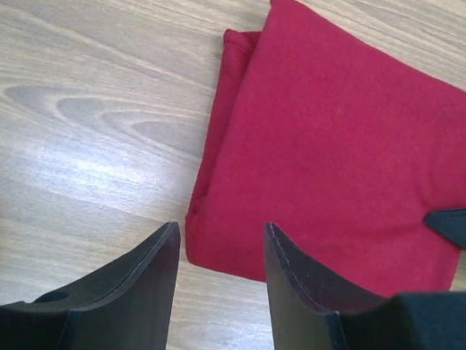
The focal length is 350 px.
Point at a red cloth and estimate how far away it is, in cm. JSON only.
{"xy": [337, 143], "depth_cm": 28.5}
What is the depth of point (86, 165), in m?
0.26
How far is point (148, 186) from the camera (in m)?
0.27
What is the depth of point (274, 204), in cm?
27.2
